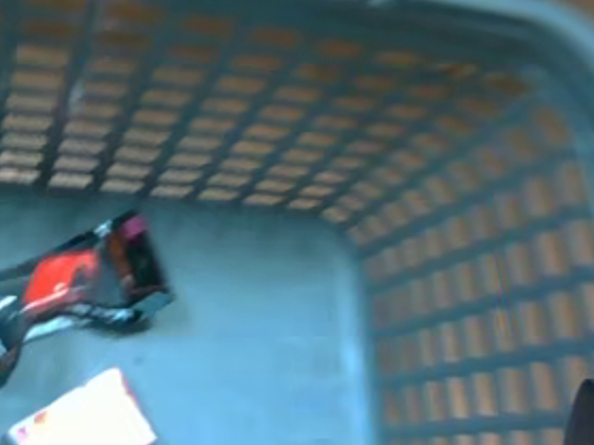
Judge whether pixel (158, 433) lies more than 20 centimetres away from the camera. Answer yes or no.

yes

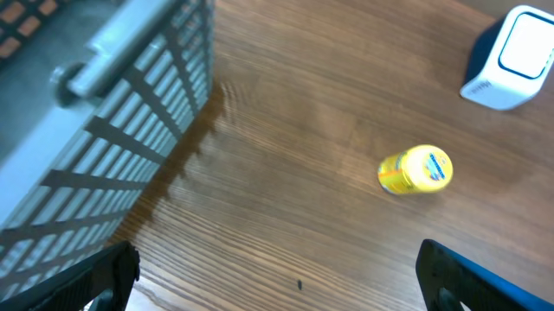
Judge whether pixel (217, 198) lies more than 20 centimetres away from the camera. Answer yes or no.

yes

